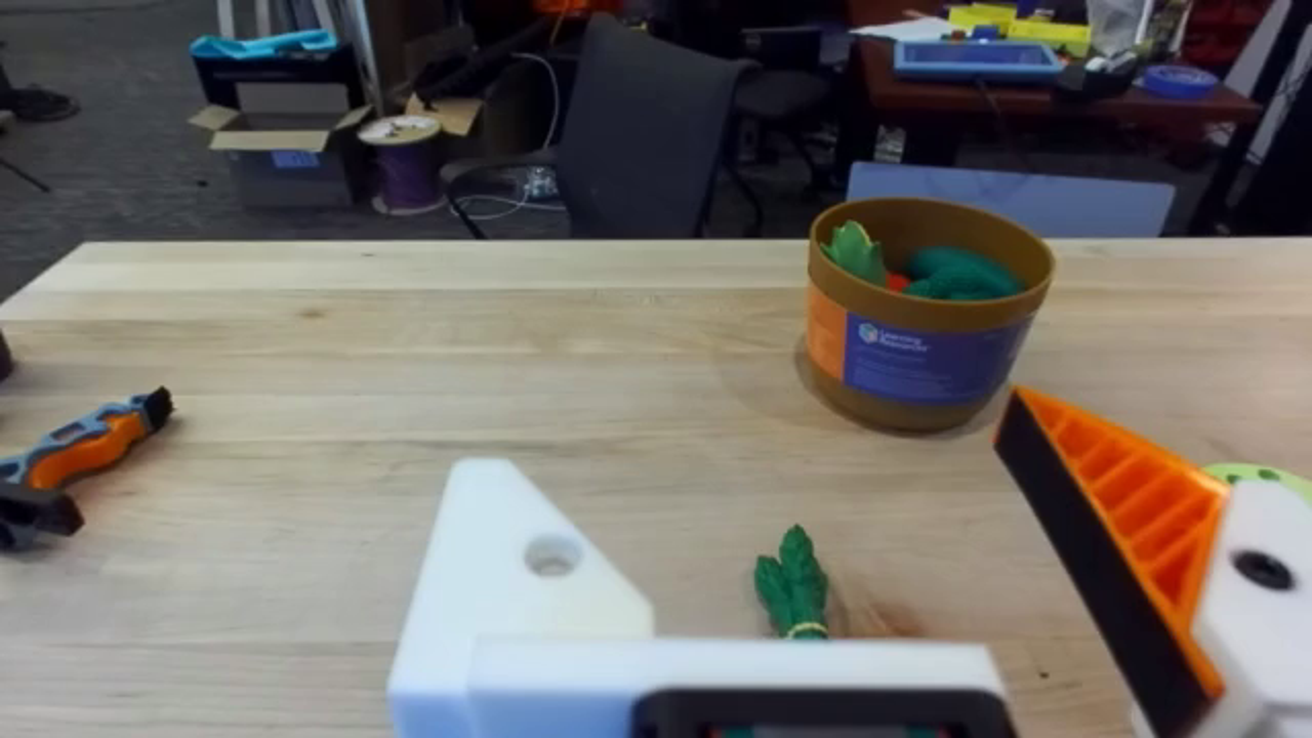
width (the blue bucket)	12.0 cm
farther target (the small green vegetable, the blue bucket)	the blue bucket
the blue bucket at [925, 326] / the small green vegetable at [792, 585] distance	15.8 cm
